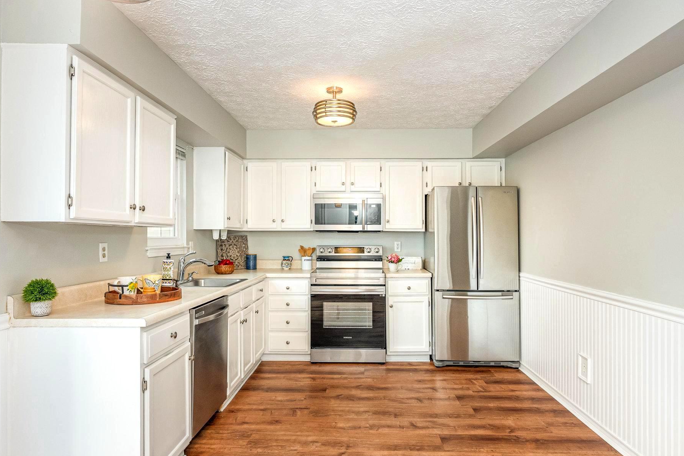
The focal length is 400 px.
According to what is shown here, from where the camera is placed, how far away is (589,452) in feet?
7.92

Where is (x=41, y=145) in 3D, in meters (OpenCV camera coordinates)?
(-1.34, -0.37, 1.81)

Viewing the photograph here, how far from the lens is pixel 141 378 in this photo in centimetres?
187

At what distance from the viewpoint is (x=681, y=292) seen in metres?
2.02

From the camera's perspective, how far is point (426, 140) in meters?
4.54

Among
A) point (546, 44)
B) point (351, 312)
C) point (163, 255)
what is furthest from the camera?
point (351, 312)

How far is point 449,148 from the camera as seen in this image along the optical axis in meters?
4.52

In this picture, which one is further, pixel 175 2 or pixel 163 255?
pixel 163 255

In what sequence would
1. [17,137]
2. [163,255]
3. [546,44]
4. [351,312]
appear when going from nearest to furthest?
[17,137], [546,44], [163,255], [351,312]

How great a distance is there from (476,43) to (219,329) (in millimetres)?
2526

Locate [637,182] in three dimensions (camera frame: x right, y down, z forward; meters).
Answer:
(1.74, -0.27, 2.34)

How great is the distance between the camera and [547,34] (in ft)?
7.74

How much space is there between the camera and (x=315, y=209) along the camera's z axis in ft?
14.7

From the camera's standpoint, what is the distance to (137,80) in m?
2.27

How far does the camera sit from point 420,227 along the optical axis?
14.8ft

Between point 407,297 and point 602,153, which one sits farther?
point 407,297

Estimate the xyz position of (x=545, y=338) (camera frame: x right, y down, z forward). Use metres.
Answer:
(1.75, 0.95, 3.45)

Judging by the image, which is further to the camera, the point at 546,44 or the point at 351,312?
the point at 351,312

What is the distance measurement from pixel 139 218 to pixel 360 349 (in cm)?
255

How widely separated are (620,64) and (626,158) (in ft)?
2.22

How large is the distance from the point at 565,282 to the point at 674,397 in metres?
1.18

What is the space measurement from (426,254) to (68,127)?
3617 millimetres

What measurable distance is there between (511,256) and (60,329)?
11.9 ft
